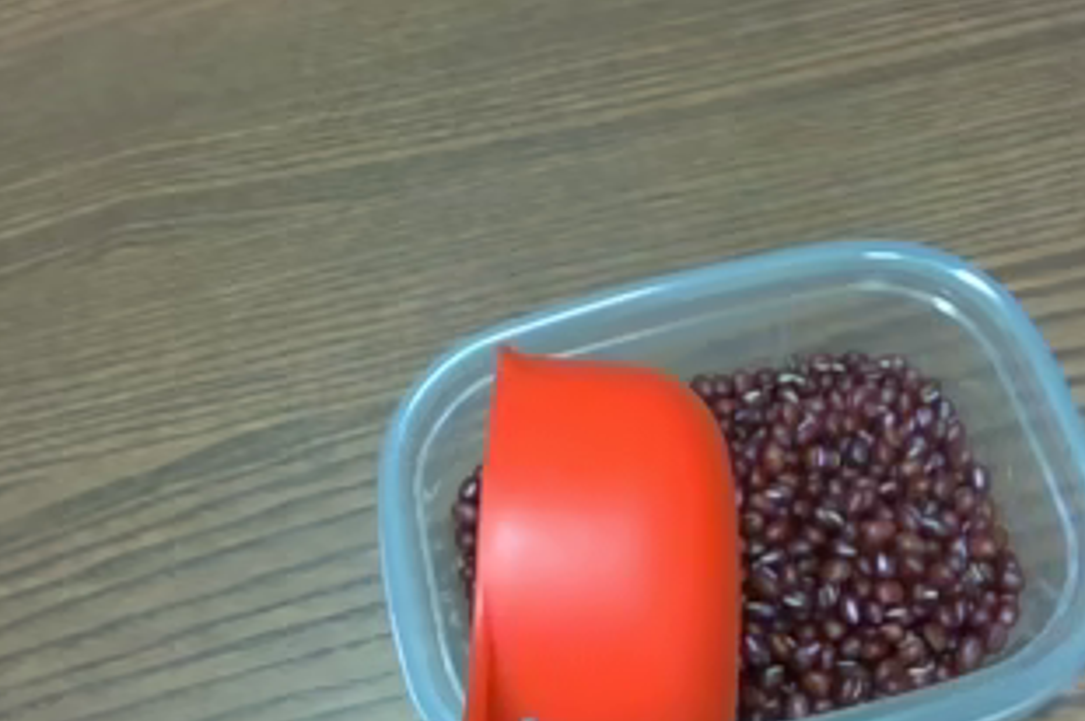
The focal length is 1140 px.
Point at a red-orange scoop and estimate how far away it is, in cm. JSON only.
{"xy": [607, 505], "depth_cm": 11.8}
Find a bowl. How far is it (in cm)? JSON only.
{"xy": [880, 299], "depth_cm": 28.0}
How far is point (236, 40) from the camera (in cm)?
43.3
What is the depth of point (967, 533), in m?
0.274
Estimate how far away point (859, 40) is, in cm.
39.1
